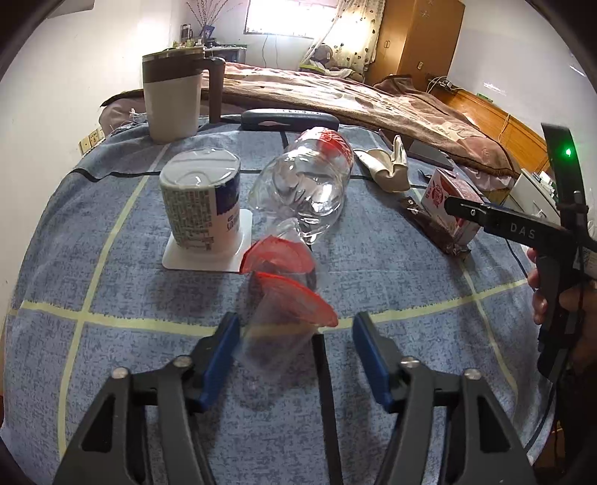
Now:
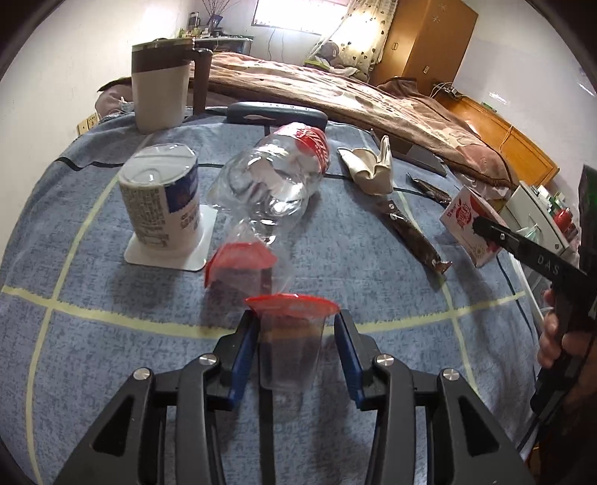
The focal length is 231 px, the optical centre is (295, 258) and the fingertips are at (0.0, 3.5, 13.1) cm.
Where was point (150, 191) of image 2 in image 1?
[200, 192]
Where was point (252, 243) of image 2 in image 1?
[294, 242]
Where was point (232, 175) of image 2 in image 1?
[276, 177]
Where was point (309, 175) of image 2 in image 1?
[342, 177]
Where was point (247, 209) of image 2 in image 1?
[291, 210]
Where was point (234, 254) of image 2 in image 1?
[277, 253]
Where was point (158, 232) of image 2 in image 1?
[203, 235]
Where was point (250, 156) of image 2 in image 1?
[288, 159]
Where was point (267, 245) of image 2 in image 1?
[309, 243]
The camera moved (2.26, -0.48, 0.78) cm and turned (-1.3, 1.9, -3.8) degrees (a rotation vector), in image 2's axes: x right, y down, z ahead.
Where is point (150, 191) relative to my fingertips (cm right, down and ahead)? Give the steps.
Same point in image 1: (200, 192)
Lens distortion: too large to triangulate
Estimated depth ≈ 9.3 cm
Right of the camera ≈ -7.0 cm
Down from the camera ≈ -3.3 cm
Offset = (right, down, depth) − fingertips = (-7.0, -3.3, 9.3) − (0.0, 3.5, 13.1) = (-7.0, -6.8, -3.8) cm
Between the fingers? no
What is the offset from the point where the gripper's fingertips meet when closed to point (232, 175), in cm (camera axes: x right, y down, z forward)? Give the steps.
Same point in image 1: (276, 177)
Lens distortion: small
Corrected for the turn = (276, 177) rotated by (1.3, -1.9, 3.8) degrees = (274, 169)
Shift in x = 274 − 232 = 42 px
Pixels from centre = 274 − 295 = -21 px
Depth = (focal length × move right − pixels from centre × move ahead) / shift = (231 × 2.26 − (-21) × 0.78) / 42 = (522.06 − (-16.38)) / 42 = 538.44 / 42 = 12.8 cm
Right of the camera ≈ -3.7 cm
Down from the camera ≈ -5.0 cm
Offset = (right, down, depth) − fingertips = (-3.7, -5.0, 12.8) − (0.0, 3.5, 13.1) = (-3.7, -8.5, -0.3) cm
Between the fingers? no
